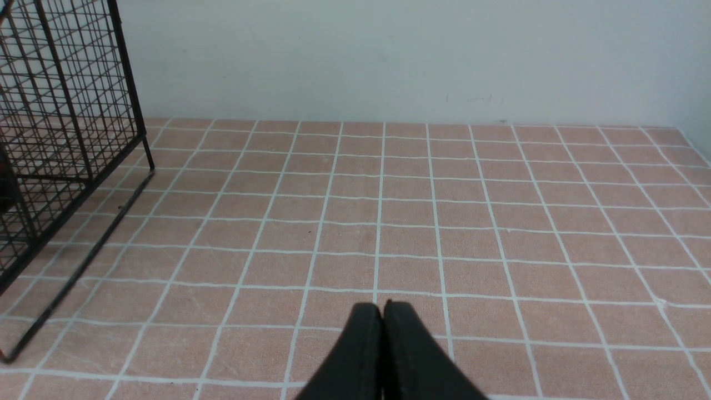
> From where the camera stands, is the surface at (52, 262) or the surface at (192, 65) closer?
The surface at (52, 262)
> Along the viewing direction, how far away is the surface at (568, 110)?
25.5 inches
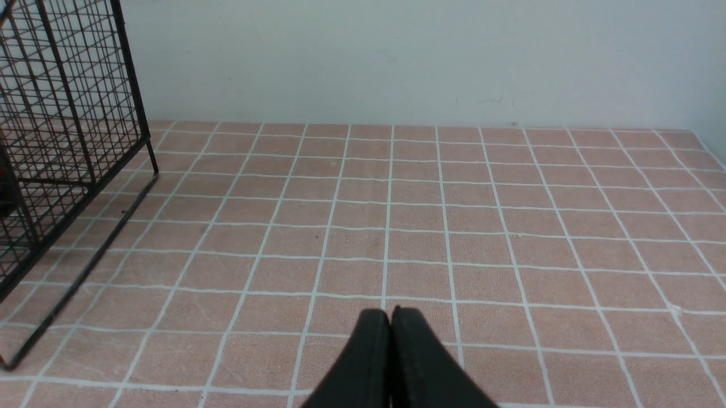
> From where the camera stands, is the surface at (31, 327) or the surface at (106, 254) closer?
The surface at (31, 327)
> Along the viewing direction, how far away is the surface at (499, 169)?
22.9 inches
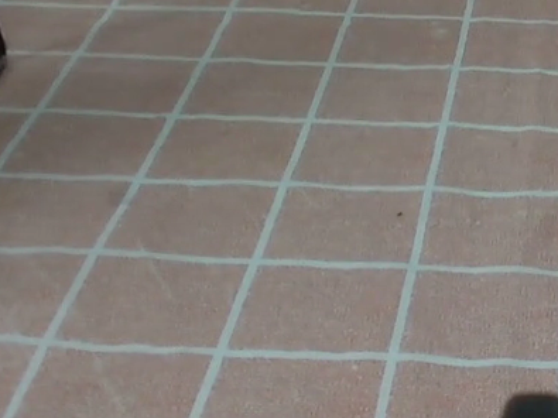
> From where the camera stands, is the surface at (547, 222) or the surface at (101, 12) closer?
The surface at (547, 222)
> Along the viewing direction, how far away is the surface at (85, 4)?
24.9 inches
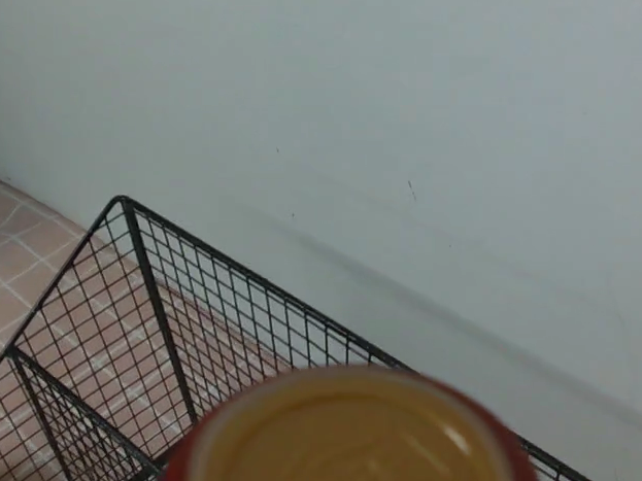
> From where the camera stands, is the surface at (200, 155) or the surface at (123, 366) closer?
The surface at (200, 155)
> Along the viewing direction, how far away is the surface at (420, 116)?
17.5 inches
